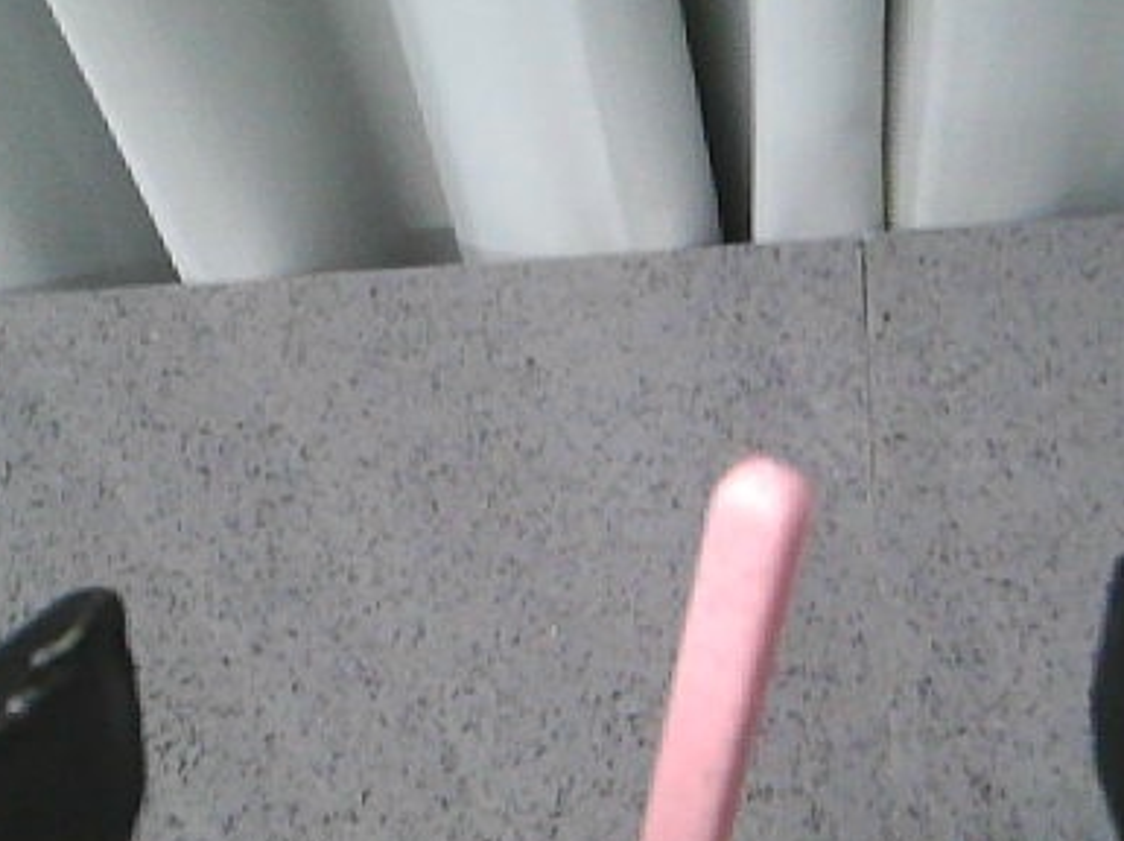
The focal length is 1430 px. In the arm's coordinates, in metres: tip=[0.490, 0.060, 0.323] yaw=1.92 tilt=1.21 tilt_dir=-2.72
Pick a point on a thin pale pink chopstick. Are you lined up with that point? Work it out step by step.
Thin pale pink chopstick: pixel (754, 512)
Going straight down, the gripper lands at: (664, 734)
Gap right in the picture ~ 0.012 m
Gap up in the picture ~ 0.006 m
Picture right, in the arm's axes = (cos(yaw), sin(yaw)) = (cos(1.92), sin(1.92)) = (-0.342, 0.940)
Picture up, in the arm's axes = (-sin(yaw), cos(yaw)) = (-0.940, -0.342)
Move = gap right * picture right + gap up * picture up = 0.012 * (-0.342, 0.940) + 0.006 * (-0.940, -0.342) = (-0.010, 0.009) m
Goal = tip + move = (0.490, 0.060) + (-0.010, 0.009) = (0.480, 0.069) m
Distance to move = sqrt((-0.010)**2 + 0.009**2) = 0.013 m
Lined up (within 0.02 m)? 0.013 < 0.02, so yes
